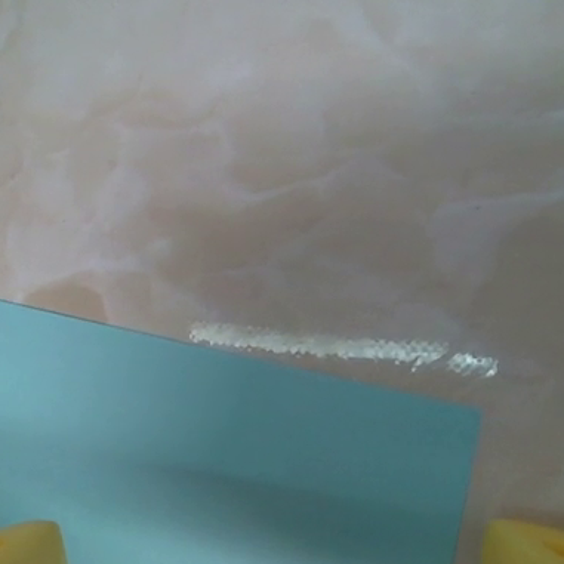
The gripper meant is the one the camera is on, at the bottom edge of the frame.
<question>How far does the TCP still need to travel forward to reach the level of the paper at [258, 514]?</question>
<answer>About 0.017 meters.</answer>
